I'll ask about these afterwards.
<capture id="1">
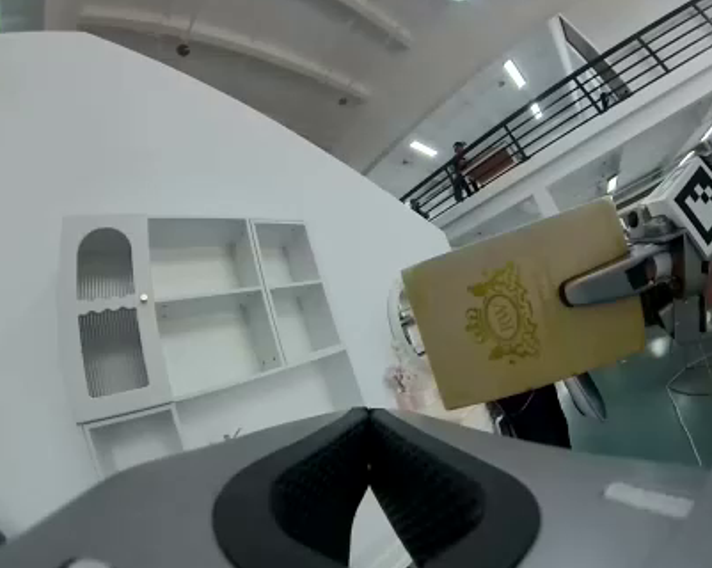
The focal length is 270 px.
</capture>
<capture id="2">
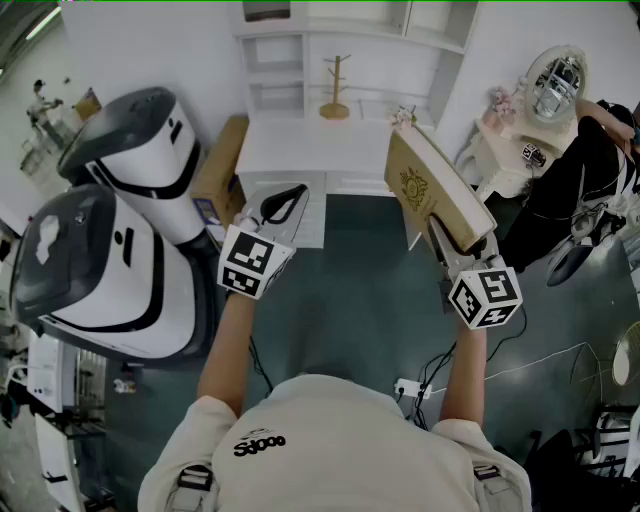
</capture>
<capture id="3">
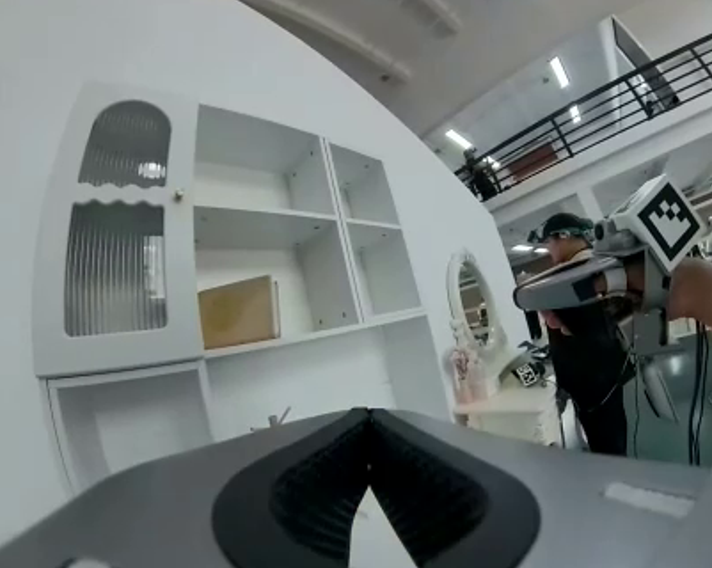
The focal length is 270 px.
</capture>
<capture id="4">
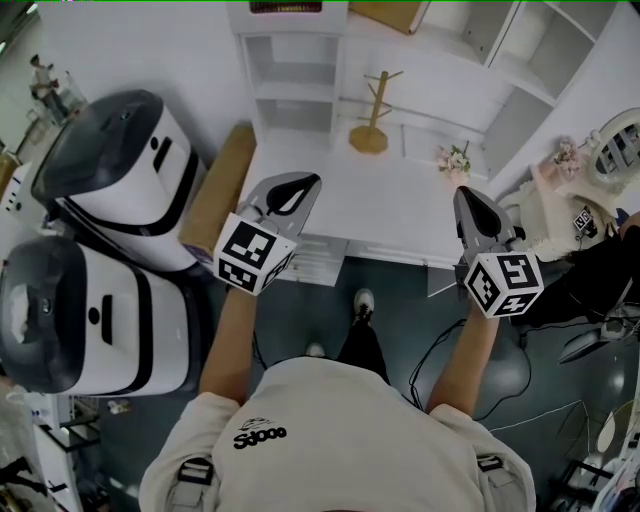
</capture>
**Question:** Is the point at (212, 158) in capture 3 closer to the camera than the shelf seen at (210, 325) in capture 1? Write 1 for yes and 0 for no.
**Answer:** 1

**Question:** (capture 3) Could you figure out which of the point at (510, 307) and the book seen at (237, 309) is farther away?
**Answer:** The point at (510, 307).

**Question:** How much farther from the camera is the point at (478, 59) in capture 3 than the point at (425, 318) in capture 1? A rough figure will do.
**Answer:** 12ft.

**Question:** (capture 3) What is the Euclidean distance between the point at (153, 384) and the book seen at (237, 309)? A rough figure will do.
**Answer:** Roughly 1ft.

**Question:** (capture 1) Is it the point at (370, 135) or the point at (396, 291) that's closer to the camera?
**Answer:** The point at (396, 291).

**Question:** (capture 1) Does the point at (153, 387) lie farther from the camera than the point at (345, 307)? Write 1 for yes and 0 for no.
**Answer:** 0

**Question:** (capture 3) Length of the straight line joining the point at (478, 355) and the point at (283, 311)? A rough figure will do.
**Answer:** Roughly 4ft.

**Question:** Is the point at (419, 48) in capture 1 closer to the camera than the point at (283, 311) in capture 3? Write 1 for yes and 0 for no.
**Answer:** 0

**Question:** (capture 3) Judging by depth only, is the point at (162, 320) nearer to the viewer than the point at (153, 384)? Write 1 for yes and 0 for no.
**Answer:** 1

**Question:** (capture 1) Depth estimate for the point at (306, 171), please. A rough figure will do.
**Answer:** Roughly 6ft.

